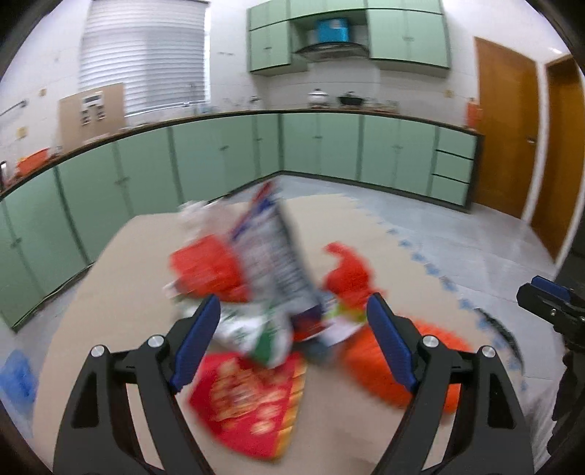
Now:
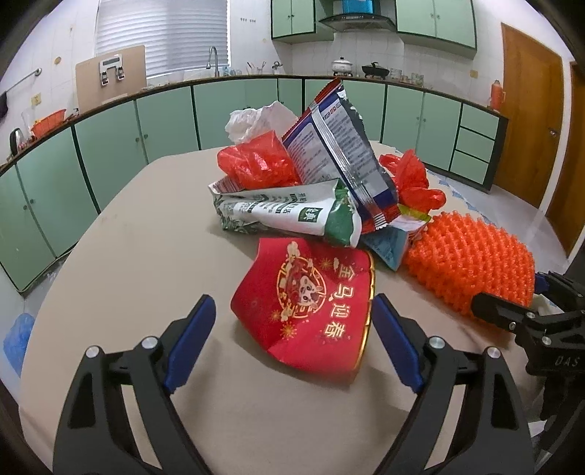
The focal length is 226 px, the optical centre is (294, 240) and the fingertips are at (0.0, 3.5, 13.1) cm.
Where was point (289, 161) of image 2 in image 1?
[232, 268]
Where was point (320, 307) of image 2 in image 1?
[253, 408]
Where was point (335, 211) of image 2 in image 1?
[260, 337]
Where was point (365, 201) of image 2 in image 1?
[296, 315]
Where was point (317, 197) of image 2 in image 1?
[250, 316]
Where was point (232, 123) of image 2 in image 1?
[183, 219]
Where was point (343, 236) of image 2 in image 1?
[266, 360]
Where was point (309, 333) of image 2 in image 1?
[244, 428]
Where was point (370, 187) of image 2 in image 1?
[299, 304]
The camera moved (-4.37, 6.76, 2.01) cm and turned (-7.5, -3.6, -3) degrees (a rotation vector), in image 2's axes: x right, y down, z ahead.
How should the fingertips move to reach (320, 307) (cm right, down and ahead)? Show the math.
Match in image 1: (253, 408)
Lens distortion: too large to triangulate
Estimated depth ≈ 12.6 cm
Right of the camera ≈ 1.5 cm
Down from the camera ≈ 3.9 cm
From the fingertips = (right, down, depth) - fingertips = (1.5, 3.9, 12.6) - (0.0, 3.5, 13.1) = (1.5, 0.4, -0.5) cm
If I closed now, would that point be between the fingertips? yes
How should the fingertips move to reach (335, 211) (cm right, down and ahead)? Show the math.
Match in image 1: (260, 337)
Lens distortion: too large to triangulate
Estimated depth ≈ 13.6 cm
Right of the camera = (x - centre x) × depth / focal length = (335 - 294) × 13.6 / 226 = 2.5 cm
Down from the camera = (y - centre y) × depth / focal length = (211 - 240) × 13.6 / 226 = -1.7 cm
From the fingertips = (right, down, depth) - fingertips = (2.5, -1.7, 13.6) - (0.0, 3.5, 13.1) = (2.5, -5.2, 0.5) cm
If I closed now, would that point be between the fingertips? no
